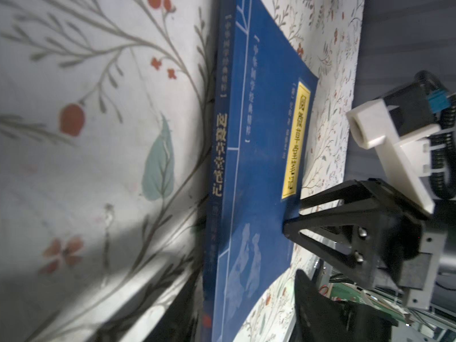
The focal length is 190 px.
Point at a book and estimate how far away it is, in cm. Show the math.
Location: (265, 87)
Edges: (251, 309), (270, 16)
Span in pixels = √((270 - 251)² + (309 - 16)²) = 294 px
Real span ≈ 18.0 cm
Depth = focal length × real span / span in pixels = 190 × 18.0 / 294 = 11.6 cm
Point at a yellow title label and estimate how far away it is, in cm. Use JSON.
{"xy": [303, 93], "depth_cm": 16.1}
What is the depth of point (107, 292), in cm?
7.0
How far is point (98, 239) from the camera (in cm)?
6.5
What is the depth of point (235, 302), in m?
0.118
